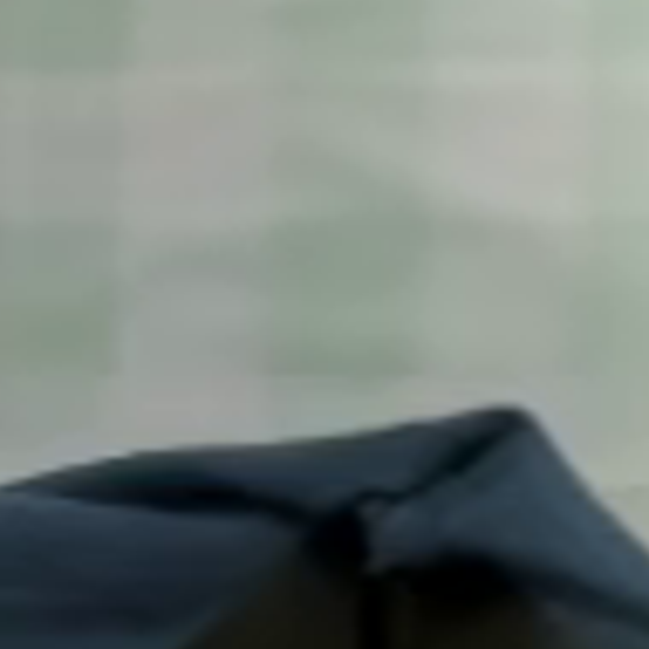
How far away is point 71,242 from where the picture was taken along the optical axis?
1.353 ft

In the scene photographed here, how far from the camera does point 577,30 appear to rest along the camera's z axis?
1.300ft

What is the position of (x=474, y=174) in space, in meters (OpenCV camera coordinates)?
(0.038, -0.038, 0.398)

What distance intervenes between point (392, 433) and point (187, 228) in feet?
0.248

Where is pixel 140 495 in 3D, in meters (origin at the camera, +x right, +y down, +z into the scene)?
(-0.046, 0.043, 0.399)

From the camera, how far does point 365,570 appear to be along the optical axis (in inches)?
6.85

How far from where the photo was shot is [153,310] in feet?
1.335

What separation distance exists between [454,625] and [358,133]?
0.261 m

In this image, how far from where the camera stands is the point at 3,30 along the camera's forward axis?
0.422 metres

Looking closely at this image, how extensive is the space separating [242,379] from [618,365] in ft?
0.312

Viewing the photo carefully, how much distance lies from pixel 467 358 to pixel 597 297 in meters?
0.036

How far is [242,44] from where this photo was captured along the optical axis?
41.0cm

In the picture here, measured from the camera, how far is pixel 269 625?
0.155 meters

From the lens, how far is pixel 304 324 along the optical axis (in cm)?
40.1

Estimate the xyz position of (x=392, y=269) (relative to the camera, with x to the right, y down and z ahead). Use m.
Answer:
(0.017, -0.014, 0.399)

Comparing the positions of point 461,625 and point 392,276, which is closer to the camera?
point 461,625

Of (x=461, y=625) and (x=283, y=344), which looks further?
(x=283, y=344)

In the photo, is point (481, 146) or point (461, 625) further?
point (481, 146)

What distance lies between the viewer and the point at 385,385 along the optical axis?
0.396m

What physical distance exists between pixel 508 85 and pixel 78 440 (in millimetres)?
144
